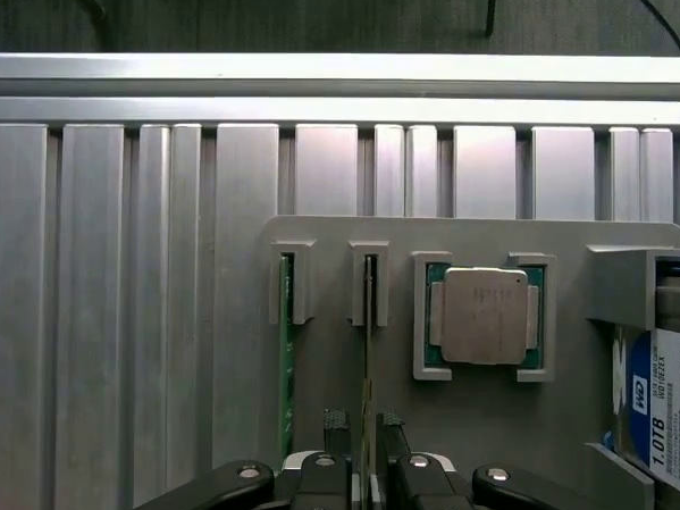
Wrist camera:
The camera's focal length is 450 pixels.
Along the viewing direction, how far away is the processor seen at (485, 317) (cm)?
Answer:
20.1 cm.
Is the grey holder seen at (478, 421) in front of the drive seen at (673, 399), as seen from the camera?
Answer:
Nope.
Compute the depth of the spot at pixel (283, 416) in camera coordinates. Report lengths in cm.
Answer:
19.2 cm.
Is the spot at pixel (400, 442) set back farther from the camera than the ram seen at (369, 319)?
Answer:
Nope.
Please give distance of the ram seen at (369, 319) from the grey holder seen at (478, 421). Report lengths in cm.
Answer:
8.1 cm.
